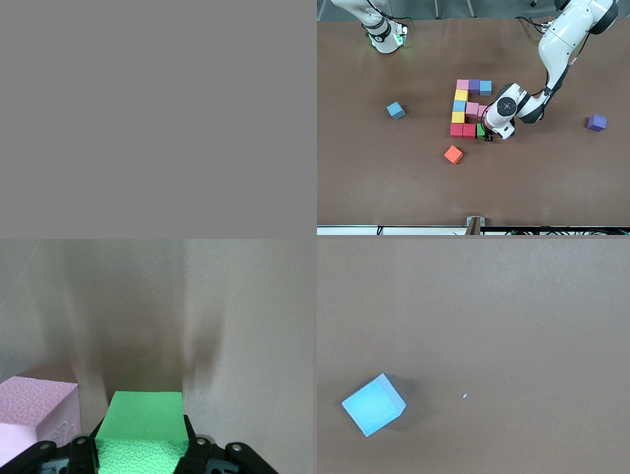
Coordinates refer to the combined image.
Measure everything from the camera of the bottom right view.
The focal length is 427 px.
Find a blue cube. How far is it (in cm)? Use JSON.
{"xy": [373, 405], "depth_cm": 58.8}
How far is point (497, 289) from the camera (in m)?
0.62
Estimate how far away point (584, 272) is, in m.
0.61
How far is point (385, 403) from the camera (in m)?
0.59
